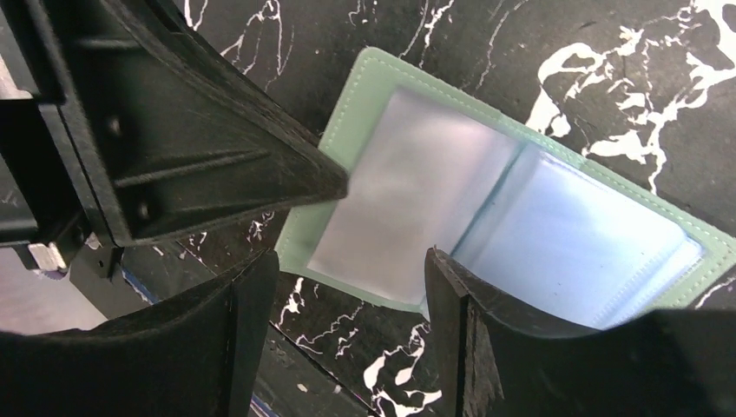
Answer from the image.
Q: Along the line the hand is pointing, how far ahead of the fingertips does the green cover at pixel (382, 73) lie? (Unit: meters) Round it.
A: 0.04
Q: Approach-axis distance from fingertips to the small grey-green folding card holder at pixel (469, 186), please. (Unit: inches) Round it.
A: 1
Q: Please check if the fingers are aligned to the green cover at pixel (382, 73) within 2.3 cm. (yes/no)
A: no
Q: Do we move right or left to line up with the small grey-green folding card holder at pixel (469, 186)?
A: right
